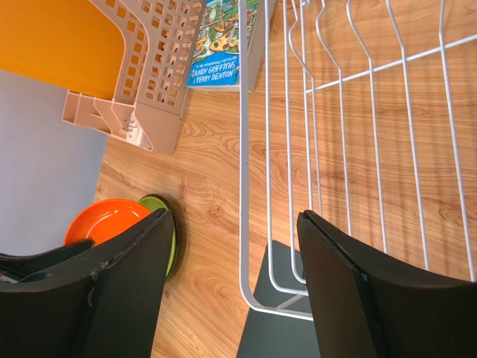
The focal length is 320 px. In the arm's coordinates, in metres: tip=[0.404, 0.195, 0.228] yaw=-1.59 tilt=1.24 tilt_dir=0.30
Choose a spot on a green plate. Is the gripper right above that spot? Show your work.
Green plate: at (152, 200)
Spot straight below the gripper: (385, 233)
Gap right in the picture ≈ -0.363 m
Gap up in the picture ≈ 0.070 m
Picture right, in the arm's axes = (cos(yaw), sin(yaw)) = (cos(-1.59), sin(-1.59)) = (-0.019, -1.000)
Picture up, in the arm's axes = (-sin(yaw), cos(yaw)) = (1.000, -0.019)
Move = gap right * picture right + gap up * picture up = -0.363 * (-0.019, -1.000) + 0.070 * (1.000, -0.019) = (0.077, 0.362) m
New position = tip + move = (0.404, 0.195) + (0.077, 0.362) = (0.481, 0.557) m
Distance to move = sqrt(0.077^2 + 0.362^2) = 0.370 m
Lined up (within 0.02 m)? 0.370 >= 0.02, so no
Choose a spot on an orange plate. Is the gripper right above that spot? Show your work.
Orange plate: at (113, 214)
Spot straight below the gripper: (385, 233)
Gap right in the picture ≈ -0.369 m
Gap up in the picture ≈ 0.041 m
Picture right, in the arm's axes = (cos(yaw), sin(yaw)) = (cos(-1.59), sin(-1.59)) = (-0.019, -1.000)
Picture up, in the arm's axes = (-sin(yaw), cos(yaw)) = (1.000, -0.019)
Move = gap right * picture right + gap up * picture up = -0.369 * (-0.019, -1.000) + 0.041 * (1.000, -0.019) = (0.048, 0.368) m
New position = tip + move = (0.404, 0.195) + (0.048, 0.368) = (0.452, 0.563) m
Distance to move = sqrt(0.048^2 + 0.368^2) = 0.371 m
Lined up (within 0.02 m)? 0.371 >= 0.02, so no
